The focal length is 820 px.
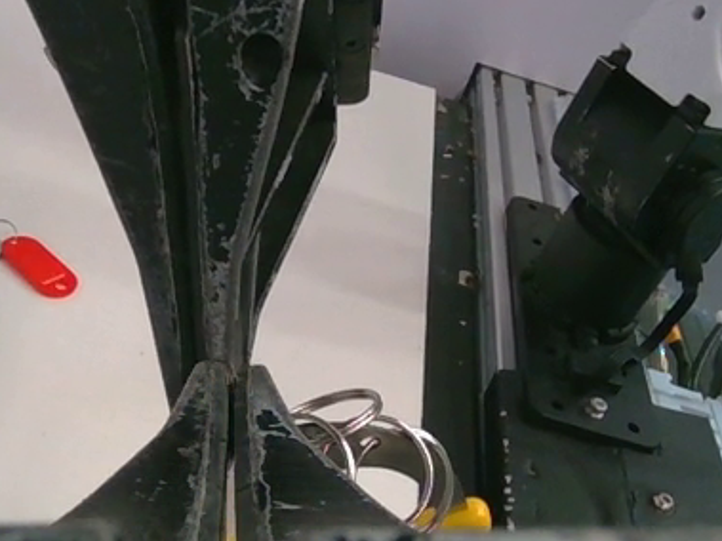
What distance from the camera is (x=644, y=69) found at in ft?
1.322

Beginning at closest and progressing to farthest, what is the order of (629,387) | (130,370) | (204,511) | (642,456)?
(204,511) → (130,370) → (642,456) → (629,387)

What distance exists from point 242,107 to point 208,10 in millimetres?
17

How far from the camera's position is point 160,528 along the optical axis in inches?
3.00

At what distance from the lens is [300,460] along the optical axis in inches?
3.88

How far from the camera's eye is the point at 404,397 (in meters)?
0.418

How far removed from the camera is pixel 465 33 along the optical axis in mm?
732

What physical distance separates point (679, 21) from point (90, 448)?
1.048 ft

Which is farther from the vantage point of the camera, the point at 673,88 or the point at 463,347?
the point at 463,347

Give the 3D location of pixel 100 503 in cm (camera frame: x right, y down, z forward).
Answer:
(-2.7, 2.4, 8.3)

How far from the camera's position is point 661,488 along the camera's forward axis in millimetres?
418

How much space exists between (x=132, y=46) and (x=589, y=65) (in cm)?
67.0

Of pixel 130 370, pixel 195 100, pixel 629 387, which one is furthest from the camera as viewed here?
pixel 629 387

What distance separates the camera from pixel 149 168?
142mm

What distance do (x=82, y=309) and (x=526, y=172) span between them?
364 mm

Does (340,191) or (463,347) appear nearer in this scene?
(463,347)

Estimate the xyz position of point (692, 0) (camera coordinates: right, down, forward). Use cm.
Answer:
(14.4, -11.8, 38.6)

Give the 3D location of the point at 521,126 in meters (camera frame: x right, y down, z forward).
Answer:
(0.126, -0.116, 0.690)

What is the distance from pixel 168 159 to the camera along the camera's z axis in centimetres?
14.2

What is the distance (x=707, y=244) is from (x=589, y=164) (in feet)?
0.222

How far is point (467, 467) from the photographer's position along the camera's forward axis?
40.7cm

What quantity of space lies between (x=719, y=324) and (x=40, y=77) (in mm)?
465

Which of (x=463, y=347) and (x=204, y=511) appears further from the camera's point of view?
(x=463, y=347)
